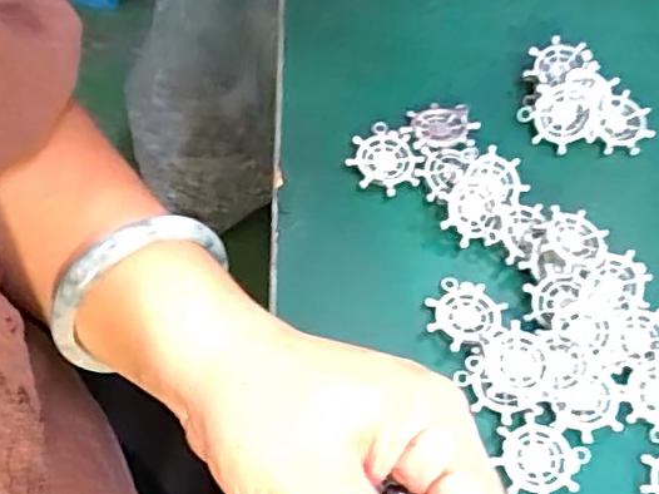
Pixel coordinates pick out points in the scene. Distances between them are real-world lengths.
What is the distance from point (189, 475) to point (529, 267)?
8.36 inches

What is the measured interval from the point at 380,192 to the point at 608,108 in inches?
4.49

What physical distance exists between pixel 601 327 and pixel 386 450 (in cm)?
14.0

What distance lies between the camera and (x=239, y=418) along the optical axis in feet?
0.620

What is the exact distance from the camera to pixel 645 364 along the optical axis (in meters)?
0.295

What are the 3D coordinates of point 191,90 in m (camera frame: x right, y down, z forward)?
(-0.220, -0.239, 1.123)

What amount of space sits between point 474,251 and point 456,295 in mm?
24

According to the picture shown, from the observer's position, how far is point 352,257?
30.7 centimetres

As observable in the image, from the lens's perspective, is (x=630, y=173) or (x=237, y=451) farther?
(x=630, y=173)

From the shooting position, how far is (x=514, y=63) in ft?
1.188

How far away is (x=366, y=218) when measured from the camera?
0.315 meters

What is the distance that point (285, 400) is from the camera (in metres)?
0.187

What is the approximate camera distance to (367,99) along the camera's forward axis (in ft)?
1.113

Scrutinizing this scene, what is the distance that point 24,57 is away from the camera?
246 millimetres

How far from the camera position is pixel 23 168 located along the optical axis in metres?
0.244

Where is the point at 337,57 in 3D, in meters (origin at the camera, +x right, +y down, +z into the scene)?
(0.002, -0.087, 0.344)

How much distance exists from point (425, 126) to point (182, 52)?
798 millimetres

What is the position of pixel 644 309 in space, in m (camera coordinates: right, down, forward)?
(0.130, 0.028, 0.308)

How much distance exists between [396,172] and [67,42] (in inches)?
5.76
